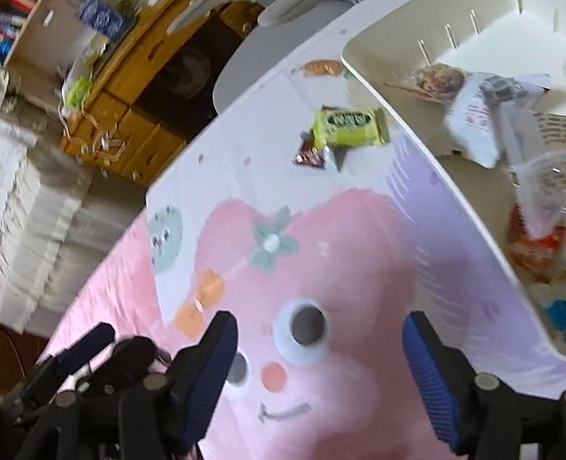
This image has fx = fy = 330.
Input: How far does the point at 466,14 sit from the point at 123,359 in cm? Round it. Answer in a sentence.
Output: It's about 43 cm.
Input: Which would the camera see as farther away: the point at 443,146 or the point at 540,193? Answer in a sentence.
Output: I'd go with the point at 443,146.
Input: Is the separation between the point at 306,222 and the camera under 60 cm? (yes/no)
Output: Yes.
Input: Report the depth value at the point at 137,72. Answer in cm. Round it. Tell me briefly.
Output: Depth: 107 cm.
Input: In this image, which is closer: the point at 123,359 or the point at 381,215? Answer in a sentence.
Output: Pretty sure it's the point at 123,359.
Input: What distance separates the point at 306,222 from the point at 443,146 in cm? Round it. Tell me briefly.
Output: Around 16 cm.
